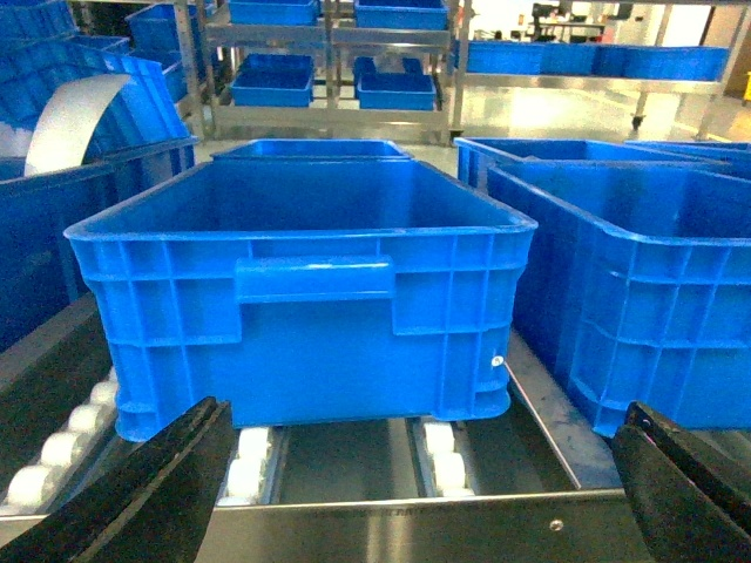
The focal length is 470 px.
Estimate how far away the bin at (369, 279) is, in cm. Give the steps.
Actual size ≈ 29.4 cm
Edge pixels: (96, 297), (523, 270)
Size in the image = √((523 - 96)² + (297 - 270)²) = 428 px
Distance from the camera = focal length · actual size / size in the image = 470 · 29.4 / 428 = 32.3 cm
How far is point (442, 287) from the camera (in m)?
0.333
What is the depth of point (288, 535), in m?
0.284
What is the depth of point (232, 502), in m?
0.307
